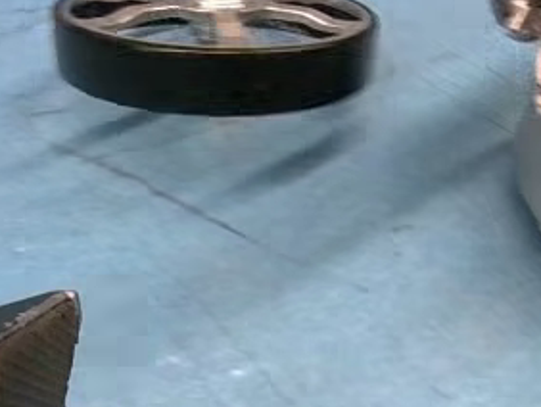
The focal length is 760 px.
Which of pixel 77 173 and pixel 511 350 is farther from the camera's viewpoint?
pixel 77 173

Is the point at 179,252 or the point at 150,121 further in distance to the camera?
the point at 150,121

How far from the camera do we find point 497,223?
0.18 metres

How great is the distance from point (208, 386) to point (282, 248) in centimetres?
4.1

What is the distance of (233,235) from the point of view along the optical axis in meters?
0.18

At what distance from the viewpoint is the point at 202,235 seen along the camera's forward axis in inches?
7.16

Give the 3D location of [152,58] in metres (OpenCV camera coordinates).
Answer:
(-0.026, -0.032, 0.170)

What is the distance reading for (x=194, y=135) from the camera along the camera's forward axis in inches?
8.26

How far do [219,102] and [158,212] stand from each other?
0.110 feet

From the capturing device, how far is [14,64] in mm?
234

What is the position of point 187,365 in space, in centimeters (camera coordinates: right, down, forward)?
(-1.7, 3.3, 15.4)

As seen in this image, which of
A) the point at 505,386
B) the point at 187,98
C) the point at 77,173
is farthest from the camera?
the point at 77,173

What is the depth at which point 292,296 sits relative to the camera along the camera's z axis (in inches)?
6.61

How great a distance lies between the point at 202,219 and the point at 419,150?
62mm

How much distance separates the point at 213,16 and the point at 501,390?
0.360ft

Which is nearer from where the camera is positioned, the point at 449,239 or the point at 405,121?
the point at 449,239

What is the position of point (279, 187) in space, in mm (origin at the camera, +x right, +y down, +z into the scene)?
(2, -4, 194)

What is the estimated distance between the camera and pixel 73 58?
0.18 meters

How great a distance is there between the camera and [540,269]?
17.4cm

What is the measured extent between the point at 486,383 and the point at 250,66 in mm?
84

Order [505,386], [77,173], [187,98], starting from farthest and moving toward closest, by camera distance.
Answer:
[77,173], [187,98], [505,386]

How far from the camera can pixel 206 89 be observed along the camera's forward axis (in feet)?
0.56
